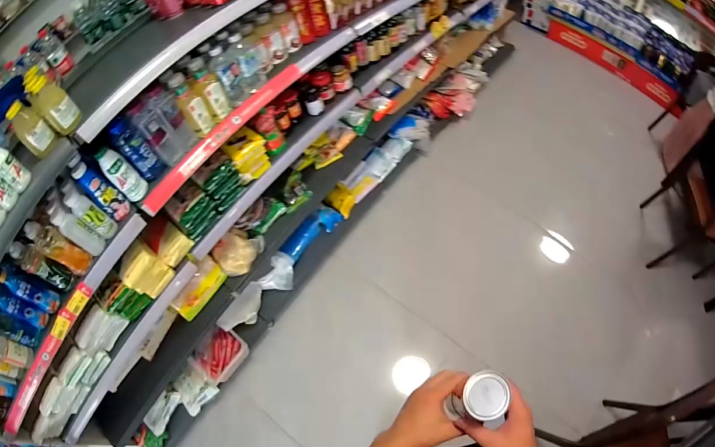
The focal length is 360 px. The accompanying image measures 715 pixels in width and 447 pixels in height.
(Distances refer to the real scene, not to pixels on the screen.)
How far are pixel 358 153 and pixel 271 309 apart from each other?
81.8 centimetres

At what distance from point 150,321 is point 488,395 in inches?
42.11

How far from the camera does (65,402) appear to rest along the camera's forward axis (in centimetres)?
76.1

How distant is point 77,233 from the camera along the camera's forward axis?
2.288 ft

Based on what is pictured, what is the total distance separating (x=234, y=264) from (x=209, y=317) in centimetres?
25.7

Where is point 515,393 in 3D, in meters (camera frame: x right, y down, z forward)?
(0.218, 0.224, 0.413)

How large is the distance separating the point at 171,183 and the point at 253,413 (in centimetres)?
113.9

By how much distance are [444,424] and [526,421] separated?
0.12 m

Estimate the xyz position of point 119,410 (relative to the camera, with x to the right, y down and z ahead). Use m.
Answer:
(-0.983, 0.711, 1.065)

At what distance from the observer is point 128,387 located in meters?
1.12

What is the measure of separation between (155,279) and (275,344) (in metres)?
0.73

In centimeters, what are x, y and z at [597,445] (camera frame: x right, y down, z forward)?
(79.6, 68.5, 80.0)

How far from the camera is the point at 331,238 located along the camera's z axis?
167.9cm

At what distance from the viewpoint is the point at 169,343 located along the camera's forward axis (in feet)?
4.08

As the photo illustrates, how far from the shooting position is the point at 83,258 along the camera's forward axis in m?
0.74

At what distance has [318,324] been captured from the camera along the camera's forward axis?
1578 mm

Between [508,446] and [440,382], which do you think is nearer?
[508,446]

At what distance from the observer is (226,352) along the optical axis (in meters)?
1.38

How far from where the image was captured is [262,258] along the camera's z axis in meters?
1.33
